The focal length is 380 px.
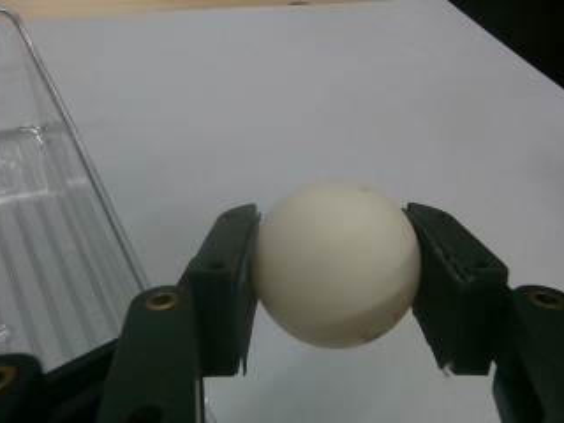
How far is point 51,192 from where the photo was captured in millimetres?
215

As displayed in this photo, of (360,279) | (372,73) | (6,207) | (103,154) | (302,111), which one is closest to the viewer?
(360,279)

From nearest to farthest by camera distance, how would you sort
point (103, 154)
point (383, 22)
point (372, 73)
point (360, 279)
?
1. point (360, 279)
2. point (103, 154)
3. point (372, 73)
4. point (383, 22)

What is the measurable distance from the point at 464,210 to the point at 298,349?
181 mm

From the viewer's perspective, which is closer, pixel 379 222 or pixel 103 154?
pixel 379 222

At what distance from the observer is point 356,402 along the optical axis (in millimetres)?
191

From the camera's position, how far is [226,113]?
29.1cm

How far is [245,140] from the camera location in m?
0.279

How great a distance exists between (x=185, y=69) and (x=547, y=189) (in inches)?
13.26

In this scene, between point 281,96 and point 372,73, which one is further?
point 372,73

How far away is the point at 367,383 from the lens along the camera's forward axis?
198 mm

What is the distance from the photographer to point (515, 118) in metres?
0.405

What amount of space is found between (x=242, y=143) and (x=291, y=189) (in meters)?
0.050

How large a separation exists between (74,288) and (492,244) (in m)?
0.276

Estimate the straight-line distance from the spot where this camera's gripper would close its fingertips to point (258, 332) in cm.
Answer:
10.5

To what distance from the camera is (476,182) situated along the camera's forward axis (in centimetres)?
32.3

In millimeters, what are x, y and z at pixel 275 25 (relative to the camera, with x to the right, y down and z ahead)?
(-6, -188, 386)

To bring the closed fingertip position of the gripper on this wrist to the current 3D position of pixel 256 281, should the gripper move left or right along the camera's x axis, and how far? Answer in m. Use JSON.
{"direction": "left", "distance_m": 0.019}

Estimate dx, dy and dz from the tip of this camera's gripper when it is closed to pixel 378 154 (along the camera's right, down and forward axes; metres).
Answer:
(0.065, -0.054, 0.197)

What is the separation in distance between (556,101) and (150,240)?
50.3 centimetres

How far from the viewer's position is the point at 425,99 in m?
0.380

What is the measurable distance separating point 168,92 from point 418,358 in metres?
0.248

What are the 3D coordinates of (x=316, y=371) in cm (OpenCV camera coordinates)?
(1.8, 8.2, 19.5)

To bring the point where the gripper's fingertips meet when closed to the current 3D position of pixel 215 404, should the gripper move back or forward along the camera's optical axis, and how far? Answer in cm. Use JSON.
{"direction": "forward", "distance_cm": 6.1}

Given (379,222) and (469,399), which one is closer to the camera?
(379,222)

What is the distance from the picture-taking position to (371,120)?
0.334 meters

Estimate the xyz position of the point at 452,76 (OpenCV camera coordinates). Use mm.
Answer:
(192, -152, 423)
